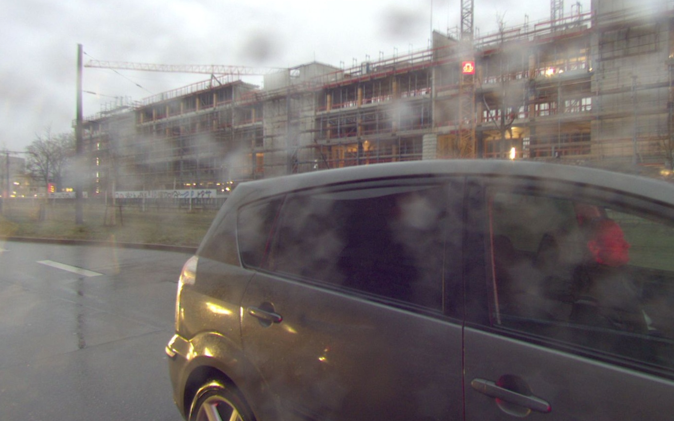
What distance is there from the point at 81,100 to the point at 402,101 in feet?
118

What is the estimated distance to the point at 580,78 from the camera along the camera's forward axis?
41.9 meters

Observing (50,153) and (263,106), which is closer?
(50,153)

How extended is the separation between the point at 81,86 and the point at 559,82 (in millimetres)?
38138

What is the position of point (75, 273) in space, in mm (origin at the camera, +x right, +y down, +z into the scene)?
(-4930, 1164, 9507)

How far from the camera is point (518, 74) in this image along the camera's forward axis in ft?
32.1

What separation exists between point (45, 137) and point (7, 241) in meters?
17.1

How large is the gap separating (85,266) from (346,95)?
5794 centimetres

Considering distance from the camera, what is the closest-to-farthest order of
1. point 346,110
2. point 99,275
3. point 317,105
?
point 99,275 → point 346,110 → point 317,105

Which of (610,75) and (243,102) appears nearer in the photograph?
(610,75)

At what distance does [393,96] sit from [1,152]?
37.9 m

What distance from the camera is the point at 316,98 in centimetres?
6578

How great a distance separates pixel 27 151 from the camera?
30.1 metres

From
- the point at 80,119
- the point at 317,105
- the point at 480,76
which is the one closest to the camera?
the point at 480,76

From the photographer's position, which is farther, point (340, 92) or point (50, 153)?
point (340, 92)

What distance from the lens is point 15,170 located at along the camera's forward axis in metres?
38.4

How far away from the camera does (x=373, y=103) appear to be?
5854cm

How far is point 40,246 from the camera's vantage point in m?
14.7

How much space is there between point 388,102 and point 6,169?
41.8 metres

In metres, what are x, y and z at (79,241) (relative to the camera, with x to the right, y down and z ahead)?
(-7.53, 0.87, 14.67)

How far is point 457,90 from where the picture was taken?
50324mm

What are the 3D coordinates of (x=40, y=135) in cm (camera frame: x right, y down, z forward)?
(-1815, -446, 3048)

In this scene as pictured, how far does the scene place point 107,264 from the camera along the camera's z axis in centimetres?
1073
